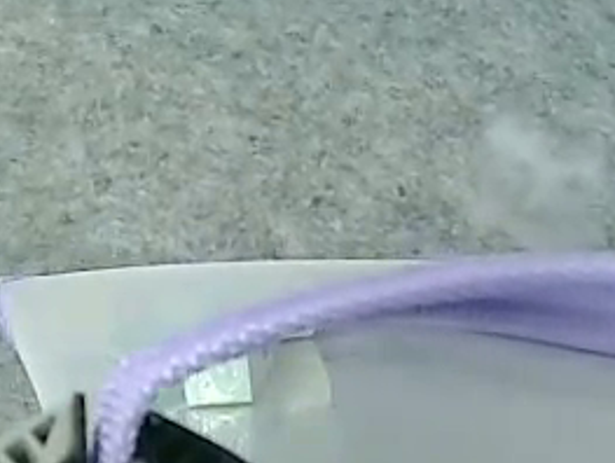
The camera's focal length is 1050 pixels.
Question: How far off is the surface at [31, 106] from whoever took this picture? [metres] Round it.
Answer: It's about 0.35m away.

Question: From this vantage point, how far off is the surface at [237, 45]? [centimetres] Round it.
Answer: I'd say 38cm.

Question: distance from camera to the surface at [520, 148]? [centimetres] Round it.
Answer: Looks like 38cm.

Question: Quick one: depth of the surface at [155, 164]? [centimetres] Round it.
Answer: Looks like 35cm.

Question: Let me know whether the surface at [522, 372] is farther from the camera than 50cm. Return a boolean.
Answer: false

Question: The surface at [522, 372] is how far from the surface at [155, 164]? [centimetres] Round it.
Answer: My estimate is 13cm.

